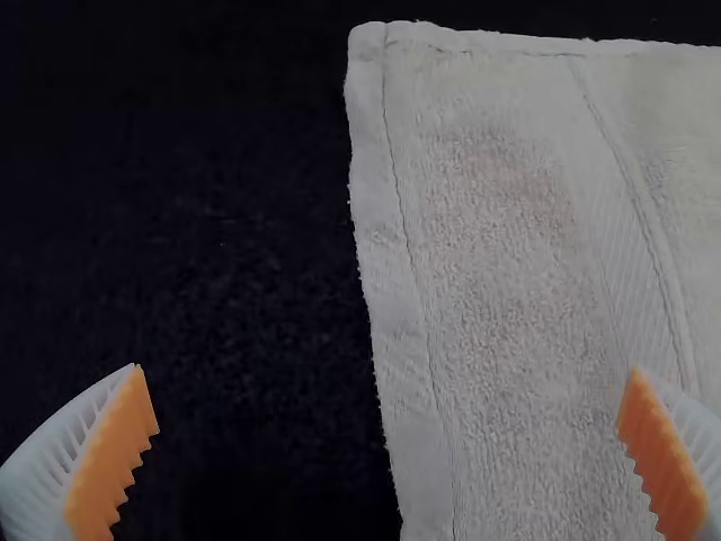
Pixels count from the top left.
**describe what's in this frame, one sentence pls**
A white terry towel with a faint stain lies on a dark surface, with orange-padded gripper fingers at the lower left and right.

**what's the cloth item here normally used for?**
Drying or wiping things

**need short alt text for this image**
White towel between two gripper fingers

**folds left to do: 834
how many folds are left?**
834 folds

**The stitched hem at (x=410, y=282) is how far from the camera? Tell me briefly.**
I'd say 16.4 centimeters.

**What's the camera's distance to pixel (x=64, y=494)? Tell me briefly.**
Looks like 8.2 centimeters.

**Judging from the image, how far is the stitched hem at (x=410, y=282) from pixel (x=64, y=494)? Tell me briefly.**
About 10.6 centimeters apart.

